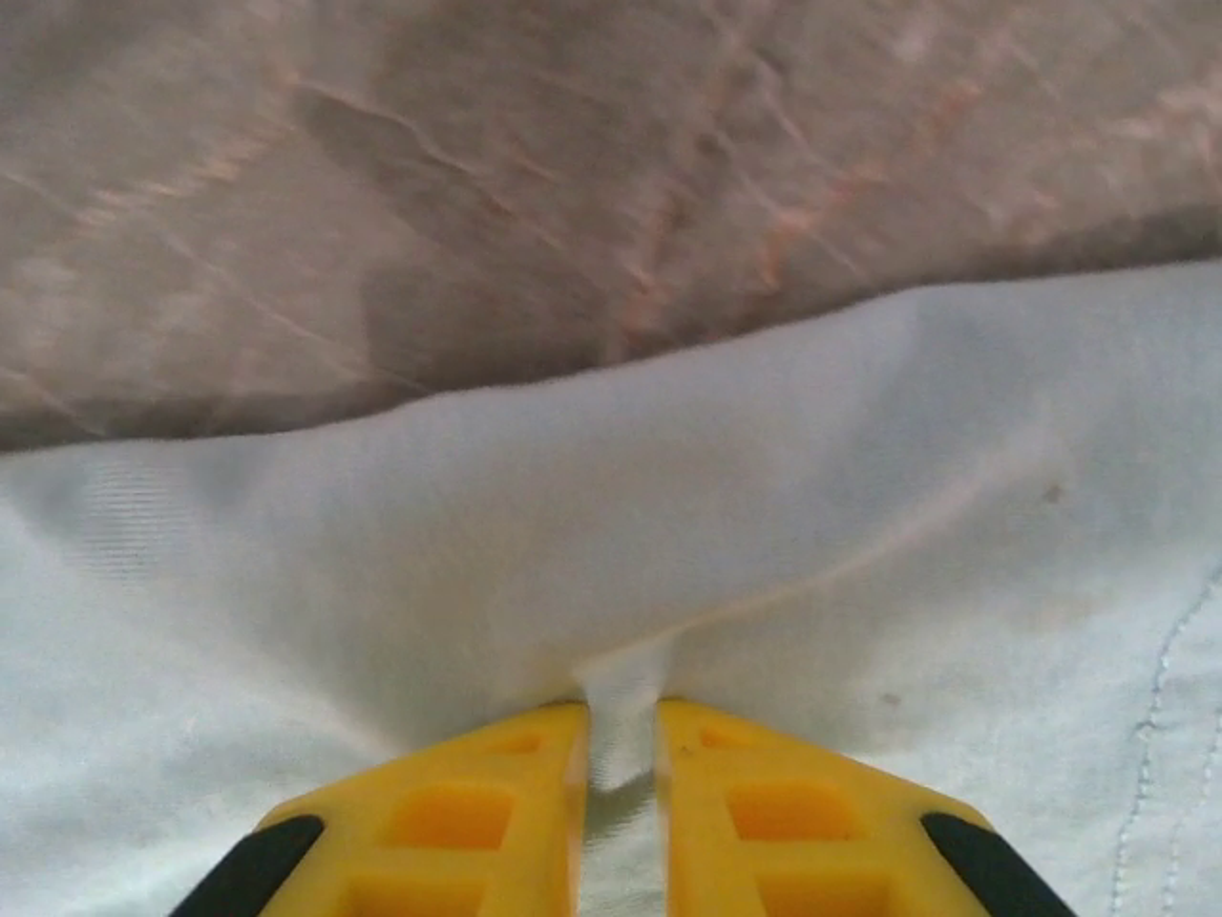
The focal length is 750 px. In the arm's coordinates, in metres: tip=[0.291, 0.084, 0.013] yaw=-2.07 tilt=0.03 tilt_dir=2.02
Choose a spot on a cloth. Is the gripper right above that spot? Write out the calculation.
Cloth: pixel (905, 530)
Spot straight below the gripper: (621, 733)
Offset right in the picture ≈ 0.029 m
Offset up in the picture ≈ 0.033 m
Picture right, in the arm's axes = (cos(yaw), sin(yaw)) = (cos(-2.07), sin(-2.07)) = (-0.479, -0.878)
Picture up, in the arm's axes = (-sin(yaw), cos(yaw)) = (0.878, -0.479)
Move = offset right × picture right + offset up × picture up = 0.029 × (-0.479, -0.878) + 0.033 × (0.878, -0.479) = (0.015, -0.041) m
New position = tip + move = (0.291, 0.084) + (0.015, -0.041) = (0.306, 0.043) m
Length of the move = √(0.015² + (-0.041)²) = 0.044 m
Lined up (within 0.02 m)? 0.044 ≥ 0.02, so no
